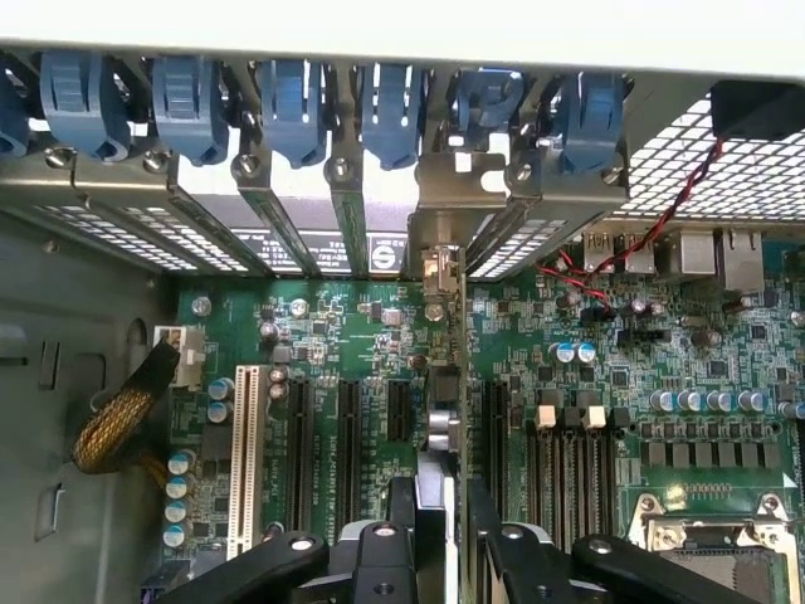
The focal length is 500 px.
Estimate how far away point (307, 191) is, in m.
0.114
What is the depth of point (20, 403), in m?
0.130
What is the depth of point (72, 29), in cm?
6.5
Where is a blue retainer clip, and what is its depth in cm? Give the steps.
Position in the image: (389, 106)
Opposite edges: (362, 115), (419, 117)
Size in the image = √((419 − 362)² + (117 − 115)²) = 57 px
Actual size ≈ 1.1 cm
Distance from the camera = focal length × actual size ÷ size in the image = 500 × 1.1 ÷ 57 = 9.6 cm
